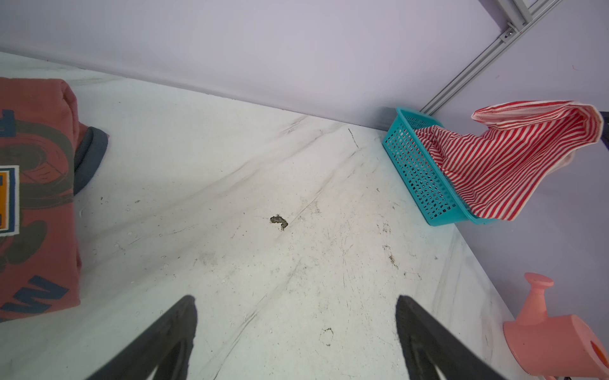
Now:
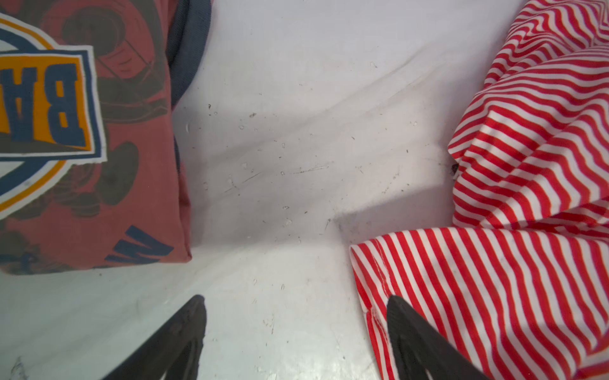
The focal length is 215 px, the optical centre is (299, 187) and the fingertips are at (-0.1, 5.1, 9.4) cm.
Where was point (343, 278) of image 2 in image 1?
[208, 295]
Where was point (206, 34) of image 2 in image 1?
[102, 156]
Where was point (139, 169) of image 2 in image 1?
[47, 237]
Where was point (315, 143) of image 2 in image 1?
[184, 214]
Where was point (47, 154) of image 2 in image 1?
out of view
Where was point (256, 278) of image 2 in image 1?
[139, 310]
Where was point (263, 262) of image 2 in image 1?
[145, 297]
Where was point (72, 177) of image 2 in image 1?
out of view
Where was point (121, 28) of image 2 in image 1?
[43, 155]
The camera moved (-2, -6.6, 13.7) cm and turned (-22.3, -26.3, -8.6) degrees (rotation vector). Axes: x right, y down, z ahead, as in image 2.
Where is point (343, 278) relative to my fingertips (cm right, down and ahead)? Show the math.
Match in image 1: (208, 295)
Lens distortion: small
Without the rotation = (208, 295) rotated by (22.3, 26.3, 8.6) degrees = (309, 193)
Shift in y = 193 - 278 = -85 px
Pixels from centre = 193 - 187 = 6 px
Depth = (focal length * move down - pixels from centre * move ahead) / shift = (215 * (-6.6) - 6 * 13.7) / (-85) = (-1419 - 82.2) / (-85) = -1501.2 / (-85) = 17.7 cm
Right of the camera: about 3.6 cm
Down from the camera: about 7.0 cm
From the fingertips = (right, down, depth) - fingertips = (3.6, 7.0, 17.7) - (-0.1, 5.1, 9.4) = (3.7, 1.9, 8.3) cm
Between the fingers? no
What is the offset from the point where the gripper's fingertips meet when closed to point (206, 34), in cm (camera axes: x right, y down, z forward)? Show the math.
Match in image 1: (102, 156)
Lens distortion: small
Without the rotation = (102, 156) rotated by (22.3, 26.3, 8.6) degrees = (233, 60)
Shift in x = 233 - 206 = 27 px
Pixels from centre = 233 - 299 = -66 px
Depth = (focal length * move right - pixels from centre * move ahead) / shift = (215 * (-2) - (-66) * 13.7) / 27 = (-430 - (-904.2)) / 27 = 474.2 / 27 = 17.6 cm
Right of the camera: about -7.7 cm
Down from the camera: about -11.7 cm
From the fingertips = (right, down, depth) - fingertips = (-7.7, -11.7, 17.6) - (-0.1, 5.1, 9.4) = (-7.6, -16.8, 8.2) cm
Between the fingers? no
